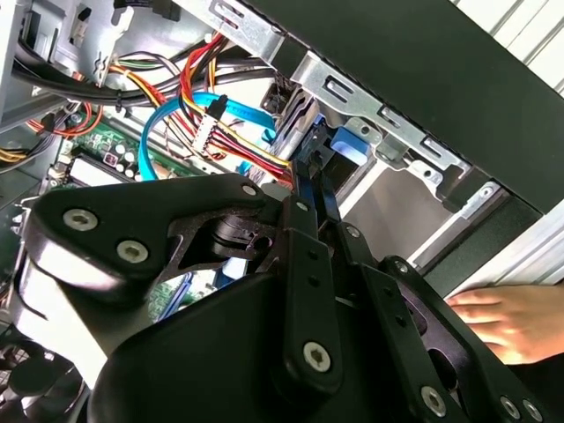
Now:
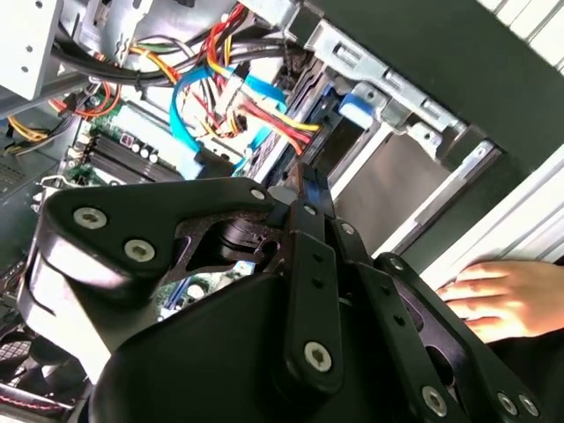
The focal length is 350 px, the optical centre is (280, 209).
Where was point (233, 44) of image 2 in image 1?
[218, 64]
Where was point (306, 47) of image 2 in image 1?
[292, 79]
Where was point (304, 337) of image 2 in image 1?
on the gripper
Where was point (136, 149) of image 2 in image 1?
[120, 169]
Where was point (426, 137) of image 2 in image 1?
[427, 174]
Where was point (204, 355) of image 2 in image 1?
on the gripper
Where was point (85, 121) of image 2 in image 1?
[66, 140]
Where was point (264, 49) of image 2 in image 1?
[253, 69]
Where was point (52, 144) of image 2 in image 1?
[33, 162]
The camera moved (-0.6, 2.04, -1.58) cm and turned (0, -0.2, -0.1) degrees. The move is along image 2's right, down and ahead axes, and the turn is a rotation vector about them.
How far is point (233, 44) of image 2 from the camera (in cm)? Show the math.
Same point in image 1: (218, 64)
Lens distortion: small
With the camera's turn undone = (218, 64) rotated by (0, 0.2, 0.1) degrees = (220, 64)
Disparity in y = 64 - 44 = 20 px
Pixels from centre = 64 - 209 = -145 px
Depth = (focal length × move down - pixels from centre × move ahead) / disparity = (350 × 2.04 - (-145) × (-1.58)) / 20 = (714 - 229.1) / 20 = 484.9 / 20 = 24.2 cm
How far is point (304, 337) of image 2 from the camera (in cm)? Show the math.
Same point in image 1: it moves with the camera, so can't triangulate
Depth ≈ 6.7 cm
